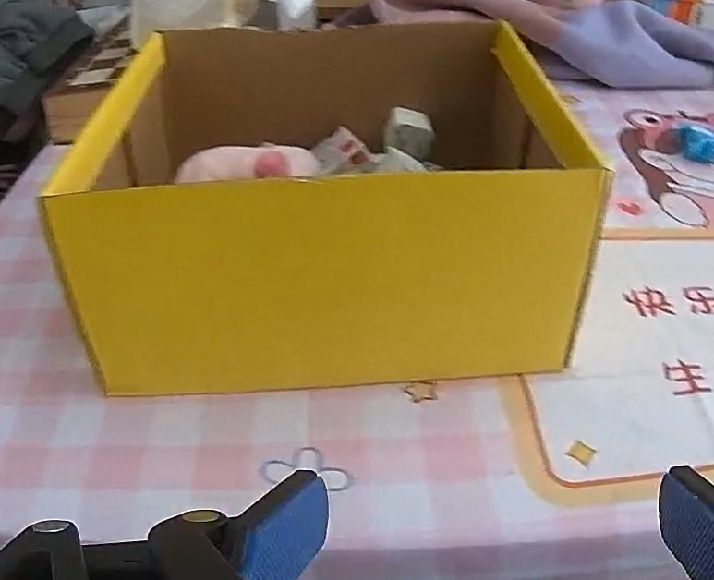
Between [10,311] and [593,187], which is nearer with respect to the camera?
[593,187]

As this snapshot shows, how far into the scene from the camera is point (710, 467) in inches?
11.44

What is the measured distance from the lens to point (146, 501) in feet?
0.956

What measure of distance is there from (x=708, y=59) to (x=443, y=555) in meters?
0.643

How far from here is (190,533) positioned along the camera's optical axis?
95 mm

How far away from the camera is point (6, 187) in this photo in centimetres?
102.3

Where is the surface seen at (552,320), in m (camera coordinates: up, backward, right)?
(-0.014, -0.322, 0.094)

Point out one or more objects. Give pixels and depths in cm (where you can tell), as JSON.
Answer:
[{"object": "yellow cardboard box", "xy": [329, 278], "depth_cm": 29.6}, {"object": "pink plush toy", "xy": [248, 163]}]

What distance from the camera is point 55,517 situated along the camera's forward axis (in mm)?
284

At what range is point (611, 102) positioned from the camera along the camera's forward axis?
0.625 metres

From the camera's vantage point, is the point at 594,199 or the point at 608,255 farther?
the point at 608,255

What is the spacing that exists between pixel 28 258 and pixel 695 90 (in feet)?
2.195

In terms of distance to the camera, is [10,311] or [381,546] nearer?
[381,546]

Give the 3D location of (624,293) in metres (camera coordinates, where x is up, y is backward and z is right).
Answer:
(-0.001, -0.395, 0.161)

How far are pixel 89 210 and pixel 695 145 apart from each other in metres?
0.478

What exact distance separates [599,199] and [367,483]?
160mm

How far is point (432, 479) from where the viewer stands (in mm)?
296

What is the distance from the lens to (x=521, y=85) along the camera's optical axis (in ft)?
1.262
